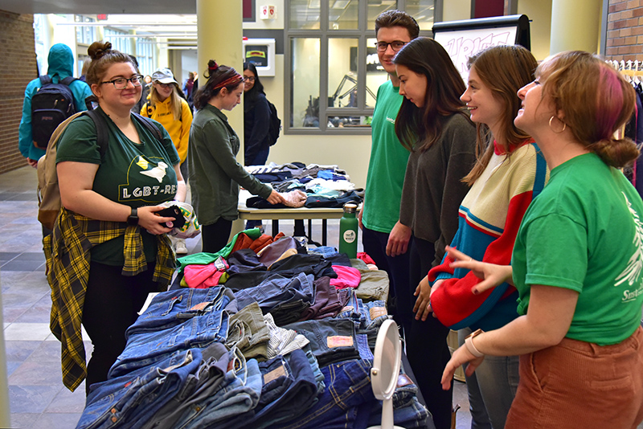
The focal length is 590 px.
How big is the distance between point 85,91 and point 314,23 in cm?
390

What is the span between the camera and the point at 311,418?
1.43 m

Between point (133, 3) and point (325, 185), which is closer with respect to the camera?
point (325, 185)

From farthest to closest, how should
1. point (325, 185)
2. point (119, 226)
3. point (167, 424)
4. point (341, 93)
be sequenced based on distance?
point (341, 93), point (325, 185), point (119, 226), point (167, 424)

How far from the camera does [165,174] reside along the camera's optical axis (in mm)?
2412

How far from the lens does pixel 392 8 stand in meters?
8.15

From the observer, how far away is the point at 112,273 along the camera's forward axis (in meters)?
2.31

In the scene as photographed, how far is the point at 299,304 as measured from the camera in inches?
75.8

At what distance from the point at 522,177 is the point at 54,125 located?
4.26 m

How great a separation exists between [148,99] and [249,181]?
6.67ft

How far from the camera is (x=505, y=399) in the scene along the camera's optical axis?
1.57 meters

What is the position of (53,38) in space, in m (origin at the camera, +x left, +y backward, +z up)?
(6.73, -14.70, 4.41)

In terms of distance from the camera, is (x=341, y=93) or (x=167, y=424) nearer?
(x=167, y=424)

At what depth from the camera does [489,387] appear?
159cm

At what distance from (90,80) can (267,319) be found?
1.22 meters

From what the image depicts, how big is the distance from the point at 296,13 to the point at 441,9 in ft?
6.61

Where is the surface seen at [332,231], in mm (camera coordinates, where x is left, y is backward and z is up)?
(-123, -6625, -195)

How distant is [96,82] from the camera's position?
229 cm

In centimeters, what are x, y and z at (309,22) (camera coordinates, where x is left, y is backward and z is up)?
(16, -820, 269)

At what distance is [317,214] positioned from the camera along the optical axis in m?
3.57

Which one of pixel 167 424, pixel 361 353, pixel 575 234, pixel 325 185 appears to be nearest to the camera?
pixel 575 234

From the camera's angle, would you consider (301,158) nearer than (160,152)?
No

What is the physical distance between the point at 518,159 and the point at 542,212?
1.30ft
